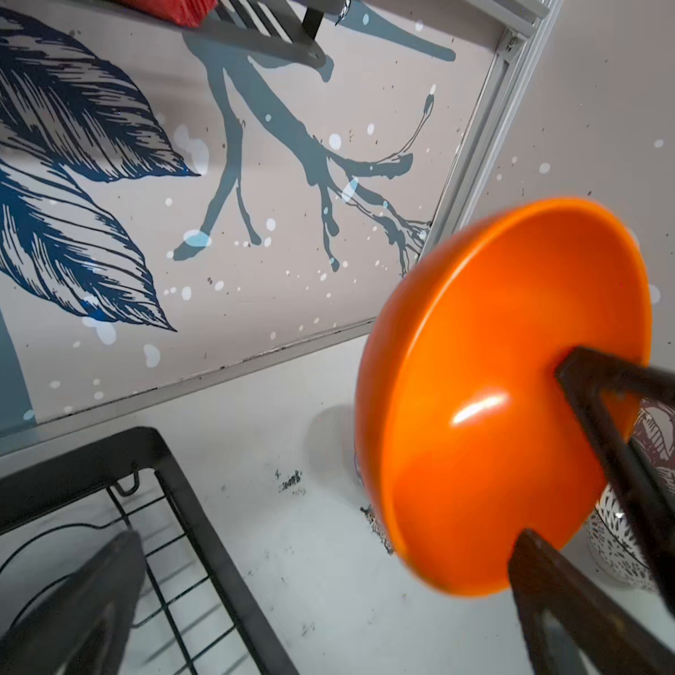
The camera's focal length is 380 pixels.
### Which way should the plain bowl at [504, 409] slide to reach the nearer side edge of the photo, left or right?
right

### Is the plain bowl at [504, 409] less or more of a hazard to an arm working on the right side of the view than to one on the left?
more

